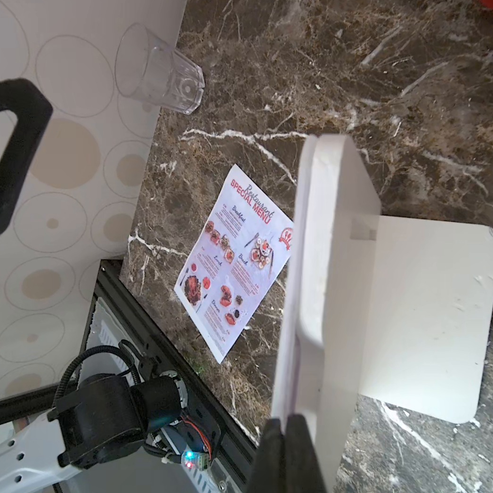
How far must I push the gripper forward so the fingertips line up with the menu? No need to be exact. Something like 299 millimeters.
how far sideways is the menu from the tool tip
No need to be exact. It's 58 millimeters left.
